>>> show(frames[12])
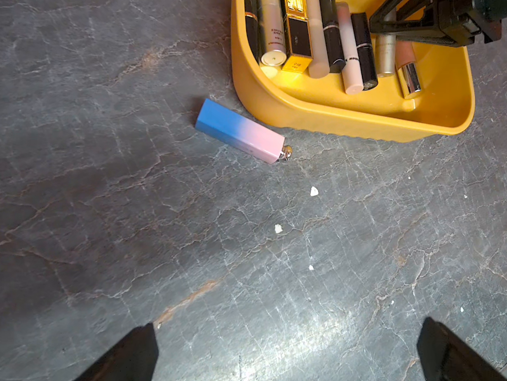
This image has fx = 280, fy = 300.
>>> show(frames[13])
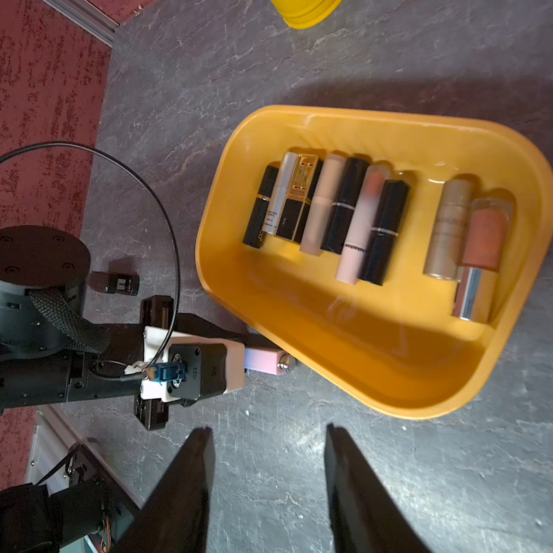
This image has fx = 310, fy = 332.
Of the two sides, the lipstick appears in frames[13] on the right.
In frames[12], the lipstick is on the right.
